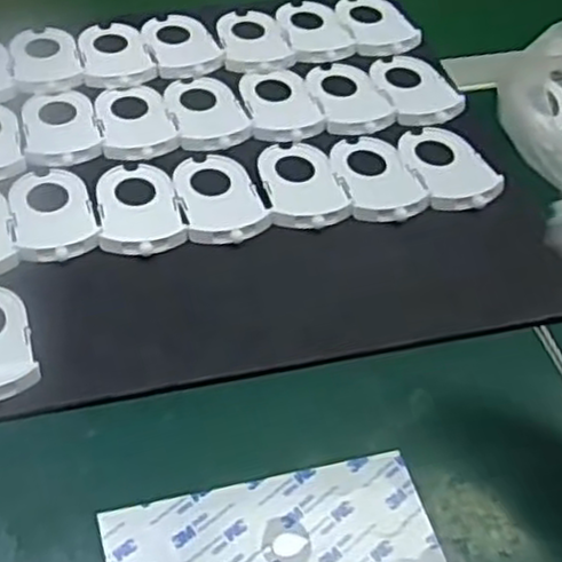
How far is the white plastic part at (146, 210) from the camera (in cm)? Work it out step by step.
Endpoints: (141, 163), (141, 257)
Physical span ≈ 6.6 cm
Apparent span = 257 − 163 = 94 px
Focal length ≈ 820 px
Depth = focal length × physical span ÷ apparent span = 820 × 6.6 ÷ 94 = 57.6 cm
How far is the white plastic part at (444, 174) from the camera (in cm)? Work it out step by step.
Endpoints: (406, 132), (483, 207)
Physical span ≈ 8.0 cm
Apparent span = √((483 − 406)² + (207 − 132)²) = 107 px
Depth = focal length × physical span ÷ apparent span = 820 × 8.0 ÷ 107 = 61.3 cm
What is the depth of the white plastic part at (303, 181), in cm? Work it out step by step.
Endpoints: (261, 186), (342, 186)
Physical span ≈ 5.9 cm
Apparent span = 342 − 261 = 81 px
Depth = focal length × physical span ÷ apparent span = 820 × 5.9 ÷ 81 = 59.7 cm
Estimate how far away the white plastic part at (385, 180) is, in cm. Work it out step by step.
Endpoints: (361, 137), (398, 222)
Physical span ≈ 6.8 cm
Apparent span = √((398 − 361)² + (222 − 137)²) = 93 px
Depth = focal length × physical span ÷ apparent span = 820 × 6.8 ÷ 93 = 60.0 cm
